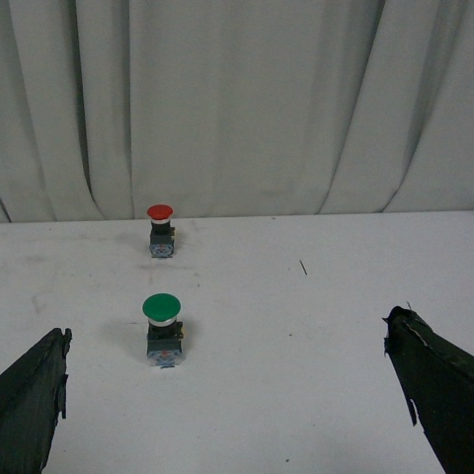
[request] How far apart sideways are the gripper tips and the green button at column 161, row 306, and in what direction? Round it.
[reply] 3 centimetres left.
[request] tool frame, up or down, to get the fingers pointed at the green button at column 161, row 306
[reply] Down.
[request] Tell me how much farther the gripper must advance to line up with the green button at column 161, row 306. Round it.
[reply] 23 centimetres.
